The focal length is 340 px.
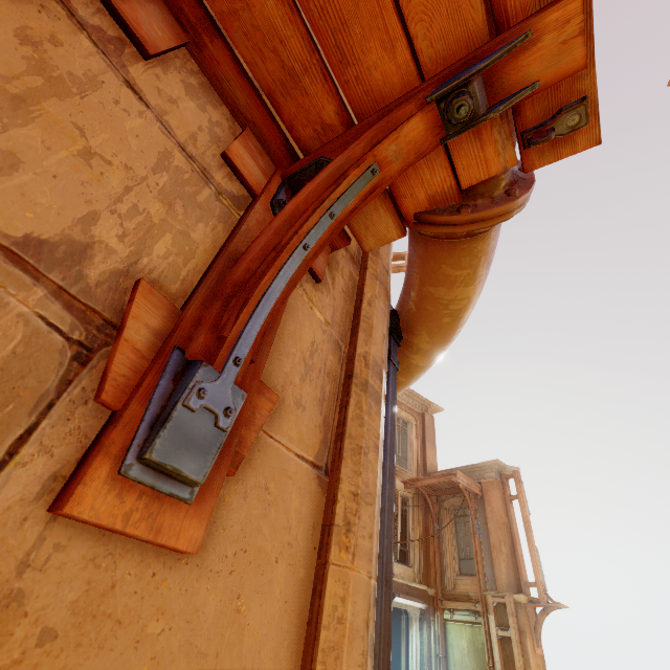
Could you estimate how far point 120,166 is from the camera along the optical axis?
0.93 meters

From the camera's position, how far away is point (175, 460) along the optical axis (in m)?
0.72

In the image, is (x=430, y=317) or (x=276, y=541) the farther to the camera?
(x=430, y=317)

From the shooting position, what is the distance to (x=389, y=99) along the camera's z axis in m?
1.34

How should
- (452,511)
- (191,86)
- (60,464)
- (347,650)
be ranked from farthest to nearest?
(452,511) > (191,86) > (347,650) > (60,464)

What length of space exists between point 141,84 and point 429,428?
1854cm

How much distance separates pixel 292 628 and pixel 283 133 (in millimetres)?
1874

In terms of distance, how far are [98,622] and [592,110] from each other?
210 cm

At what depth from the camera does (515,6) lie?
1.11 m

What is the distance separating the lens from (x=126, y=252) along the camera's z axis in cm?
88

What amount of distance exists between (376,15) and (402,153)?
451 millimetres

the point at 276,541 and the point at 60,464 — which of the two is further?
the point at 276,541

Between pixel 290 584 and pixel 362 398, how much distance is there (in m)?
0.78

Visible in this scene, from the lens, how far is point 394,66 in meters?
1.26

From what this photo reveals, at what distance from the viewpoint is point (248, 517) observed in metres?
0.98

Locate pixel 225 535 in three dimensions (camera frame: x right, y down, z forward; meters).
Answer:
(-0.30, 0.54, 0.91)

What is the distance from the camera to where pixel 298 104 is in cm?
140

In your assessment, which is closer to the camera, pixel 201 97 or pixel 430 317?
pixel 201 97

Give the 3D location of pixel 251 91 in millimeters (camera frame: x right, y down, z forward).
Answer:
(-345, -1008, 1388)

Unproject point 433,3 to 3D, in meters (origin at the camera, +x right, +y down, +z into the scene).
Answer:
(0.33, -1.11, 1.13)

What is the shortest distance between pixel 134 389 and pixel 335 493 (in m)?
0.83

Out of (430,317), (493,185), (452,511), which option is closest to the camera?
(493,185)

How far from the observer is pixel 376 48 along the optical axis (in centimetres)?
123
